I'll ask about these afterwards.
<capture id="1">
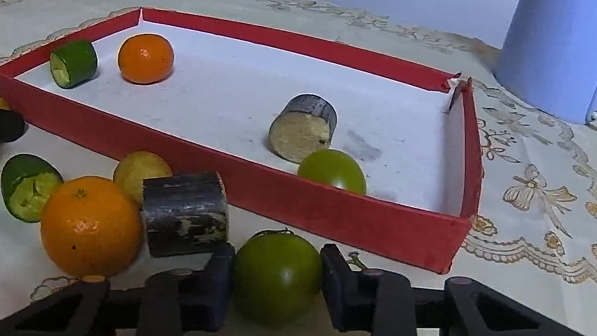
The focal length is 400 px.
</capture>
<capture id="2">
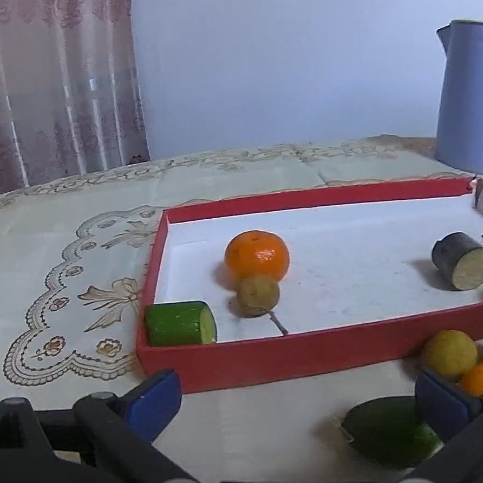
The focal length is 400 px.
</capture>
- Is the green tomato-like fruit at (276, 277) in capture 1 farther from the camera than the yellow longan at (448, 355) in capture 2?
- No
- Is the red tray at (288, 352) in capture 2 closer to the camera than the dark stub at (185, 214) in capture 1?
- No
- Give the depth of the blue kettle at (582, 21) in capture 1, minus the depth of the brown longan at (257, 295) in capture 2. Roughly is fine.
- 9 cm
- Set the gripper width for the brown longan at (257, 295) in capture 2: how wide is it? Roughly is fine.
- 3 cm
